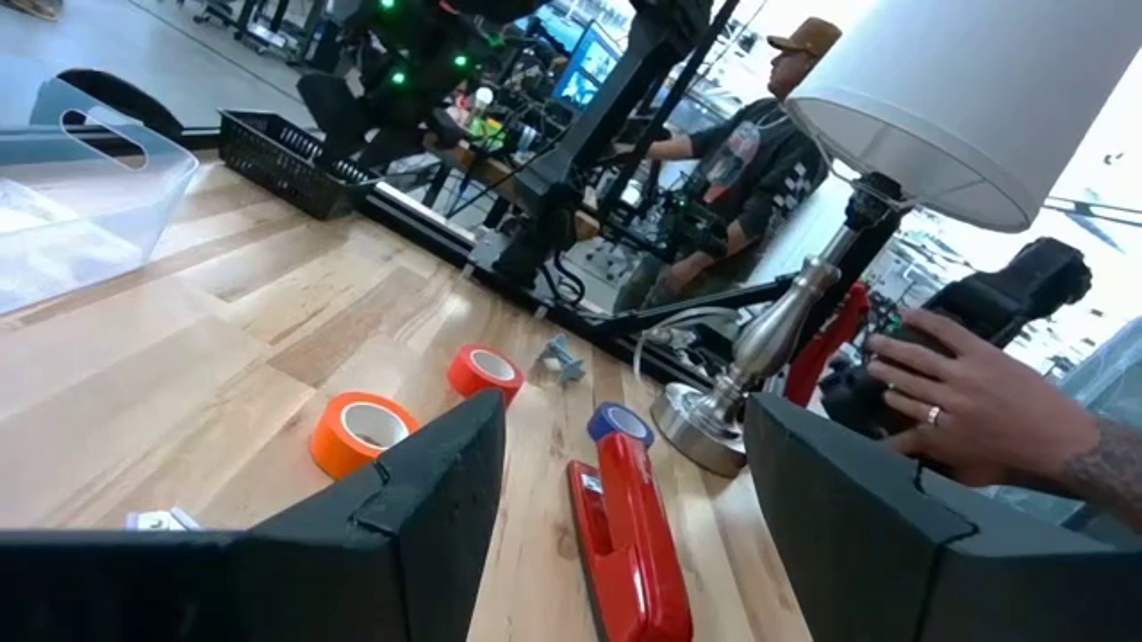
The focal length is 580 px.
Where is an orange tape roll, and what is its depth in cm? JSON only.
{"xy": [366, 421], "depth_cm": 36.4}
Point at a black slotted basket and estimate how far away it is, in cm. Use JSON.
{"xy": [268, 148], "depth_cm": 60.5}
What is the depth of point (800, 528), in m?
0.09
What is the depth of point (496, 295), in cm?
75.1
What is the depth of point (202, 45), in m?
4.00
